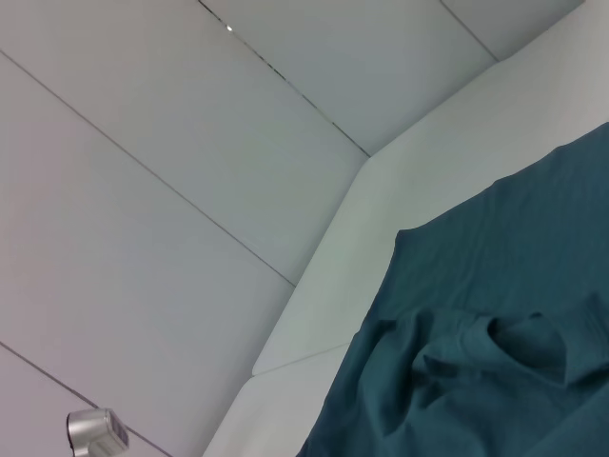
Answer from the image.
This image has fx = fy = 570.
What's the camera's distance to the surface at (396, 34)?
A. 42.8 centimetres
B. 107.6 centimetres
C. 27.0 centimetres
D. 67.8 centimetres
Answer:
B
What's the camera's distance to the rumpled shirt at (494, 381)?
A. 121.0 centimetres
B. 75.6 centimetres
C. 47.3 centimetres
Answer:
C
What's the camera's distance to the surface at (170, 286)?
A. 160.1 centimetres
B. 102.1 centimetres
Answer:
B
